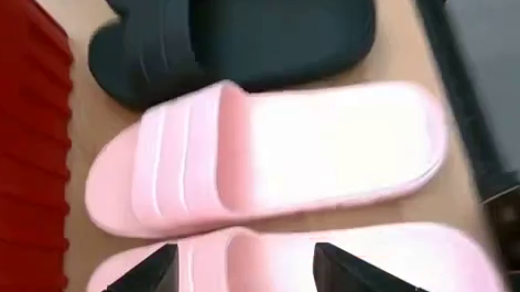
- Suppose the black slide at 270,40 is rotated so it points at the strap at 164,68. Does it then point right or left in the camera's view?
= left
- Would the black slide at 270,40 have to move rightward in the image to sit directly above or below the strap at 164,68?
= no
